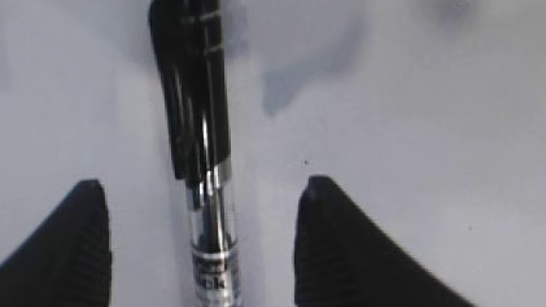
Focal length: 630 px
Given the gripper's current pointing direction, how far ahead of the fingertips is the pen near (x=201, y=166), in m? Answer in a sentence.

Only counting the approach direction, the pen near (x=201, y=166) is forward of the fingertip plane by 0.024 m.

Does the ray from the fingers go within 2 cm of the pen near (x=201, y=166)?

Yes

